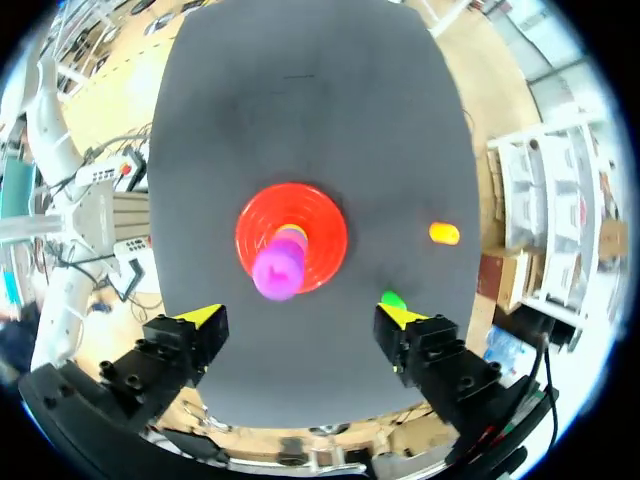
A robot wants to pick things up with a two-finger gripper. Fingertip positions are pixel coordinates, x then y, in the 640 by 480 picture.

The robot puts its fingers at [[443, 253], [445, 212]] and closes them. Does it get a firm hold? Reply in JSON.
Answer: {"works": true}

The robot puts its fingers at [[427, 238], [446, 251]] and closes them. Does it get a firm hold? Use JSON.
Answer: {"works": false, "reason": "slips"}

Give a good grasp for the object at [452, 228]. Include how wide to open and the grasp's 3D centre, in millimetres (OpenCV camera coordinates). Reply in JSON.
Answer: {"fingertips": [[441, 253], [444, 212]], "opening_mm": 74, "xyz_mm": [242, -1, 325]}

